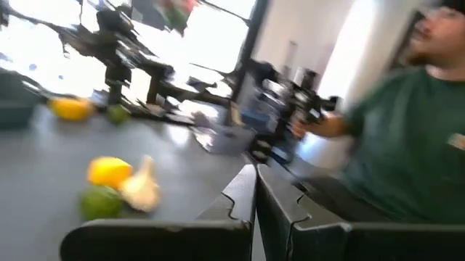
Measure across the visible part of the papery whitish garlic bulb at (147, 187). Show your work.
Physical size ≈ 5.0 cm
Endpoints: (133, 176), (159, 196)
Apparent size = √((159 - 133)² + (196 - 176)²) = 33 px
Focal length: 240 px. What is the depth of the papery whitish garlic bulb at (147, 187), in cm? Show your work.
Distance = focal length · physical size / apparent size = 240 · 5.0 / 33 = 36.4 cm
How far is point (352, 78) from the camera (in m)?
2.01
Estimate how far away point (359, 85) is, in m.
2.02
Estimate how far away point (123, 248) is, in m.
0.04
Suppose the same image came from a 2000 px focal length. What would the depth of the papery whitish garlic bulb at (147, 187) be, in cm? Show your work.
Distance = focal length · physical size / apparent size = 2000 · 5.0 / 33 = 303.0 cm
